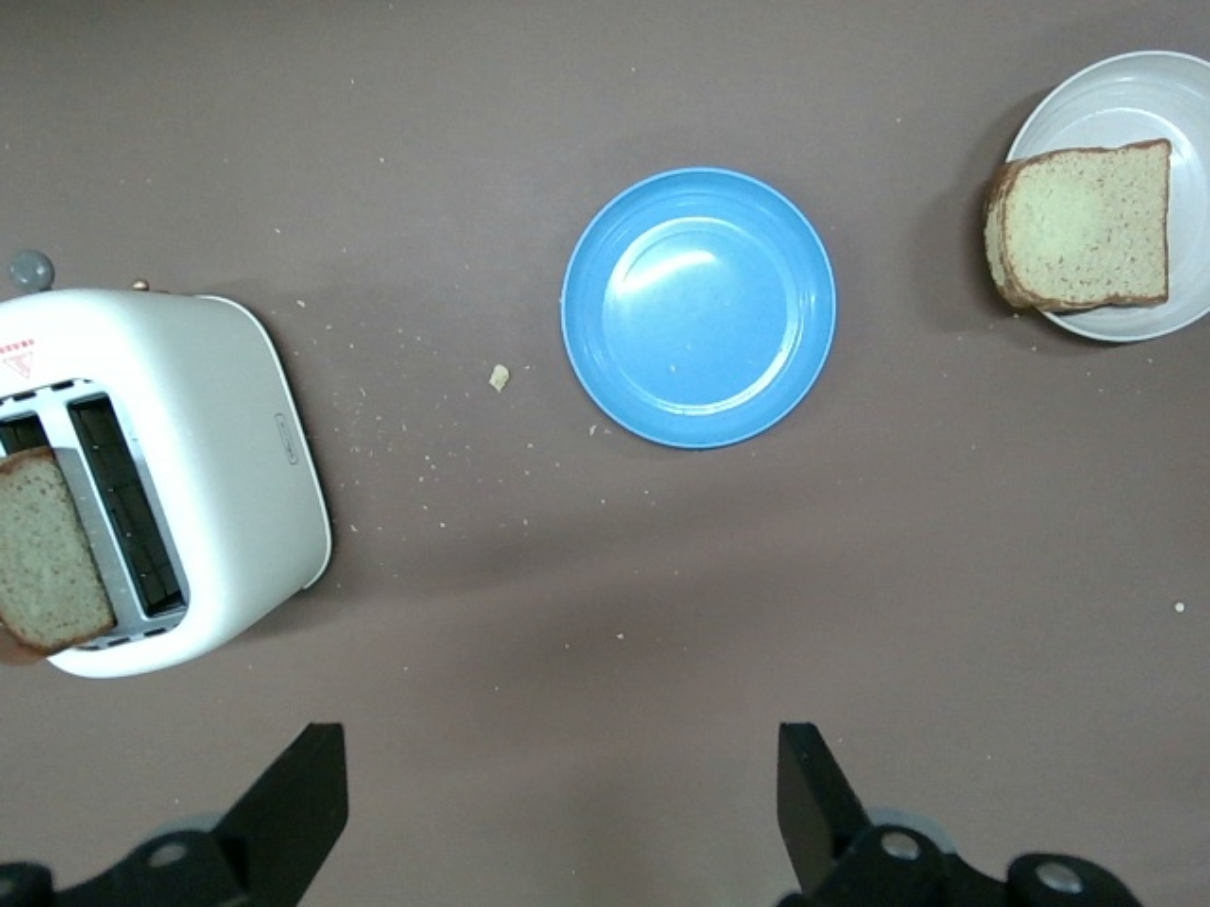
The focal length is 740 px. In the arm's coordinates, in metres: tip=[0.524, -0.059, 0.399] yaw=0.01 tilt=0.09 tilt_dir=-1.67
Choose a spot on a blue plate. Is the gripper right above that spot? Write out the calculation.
Blue plate: at (700, 288)
Going straight down, the gripper lands at: (602, 447)
Error right in the image ≈ 0.074 m
Error up in the image ≈ 0.117 m
Image right, in the arm's axes = (cos(yaw), sin(yaw)) = (cos(0.01), sin(0.01)) = (1.000, 0.010)
Image up, in the arm's axes = (-sin(yaw), cos(yaw)) = (-0.010, 1.000)
Move = error right × image right + error up × image up = 0.074 × (1.000, 0.010) + 0.117 × (-0.010, 1.000) = (0.073, 0.118) m
Goal = tip + move = (0.524, -0.059) + (0.073, 0.118) = (0.597, 0.059) m
Length of the move = √(0.073² + 0.118²) = 0.139 m
Lined up (within 0.02 m)? 0.139 ≥ 0.02, so no
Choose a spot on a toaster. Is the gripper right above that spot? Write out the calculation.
Toaster: at (157, 392)
Going straight down, the gripper lands at: (602, 447)
Error right in the image ≈ -0.240 m
Error up in the image ≈ 0.061 m
Image right, in the arm's axes = (cos(yaw), sin(yaw)) = (cos(0.01), sin(0.01)) = (1.000, 0.010)
Image up, in the arm's axes = (-sin(yaw), cos(yaw)) = (-0.010, 1.000)
Move = error right × image right + error up × image up = -0.240 × (1.000, 0.010) + 0.061 × (-0.010, 1.000) = (-0.241, 0.059) m
Goal = tip + move = (0.524, -0.059) + (-0.241, 0.059) = (0.283, 0.000) m
Length of the move = √((-0.241)² + 0.059²) = 0.248 m
Lined up (within 0.02 m)? 0.248 ≥ 0.02, so no
